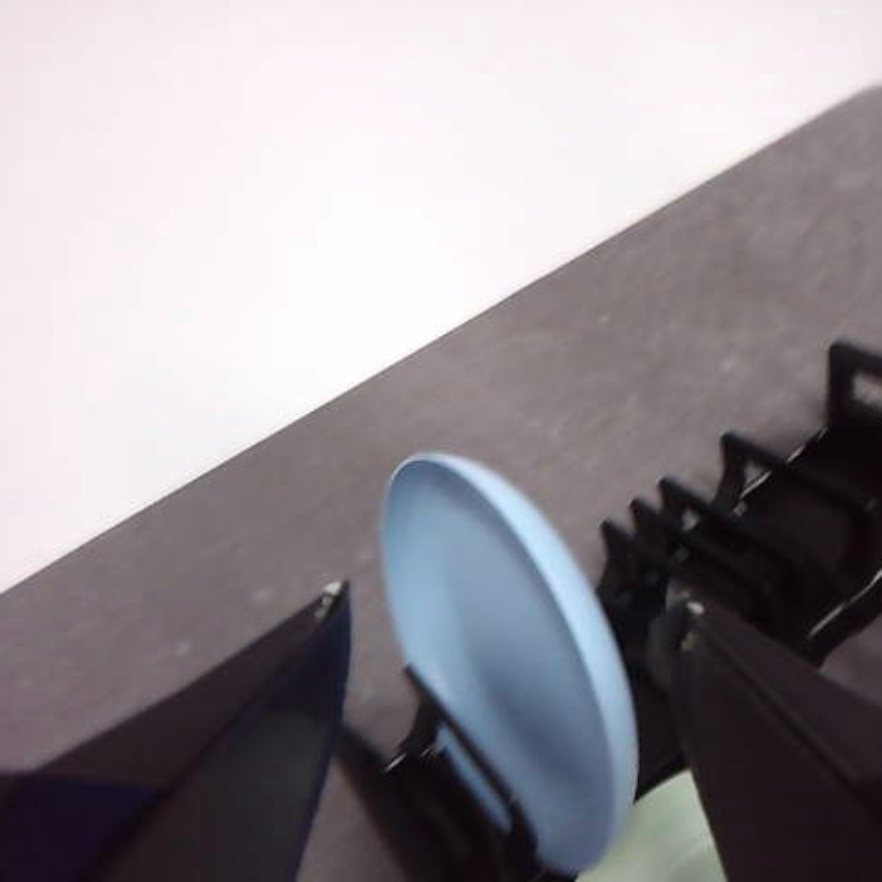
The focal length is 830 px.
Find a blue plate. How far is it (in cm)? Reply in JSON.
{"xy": [504, 633], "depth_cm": 42.1}
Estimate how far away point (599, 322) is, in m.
0.80
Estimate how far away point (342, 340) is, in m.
0.82
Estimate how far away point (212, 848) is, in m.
0.09
